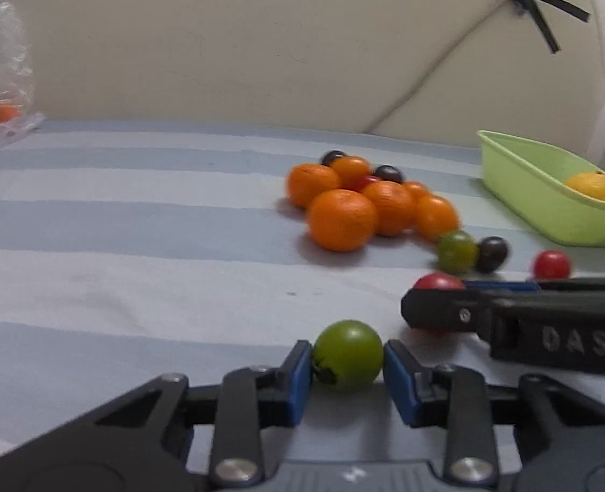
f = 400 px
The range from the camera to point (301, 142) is 42.7 cm.
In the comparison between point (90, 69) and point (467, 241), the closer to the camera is point (467, 241).
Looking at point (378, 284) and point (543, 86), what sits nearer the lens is point (378, 284).
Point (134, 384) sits 14.7 cm from the camera.
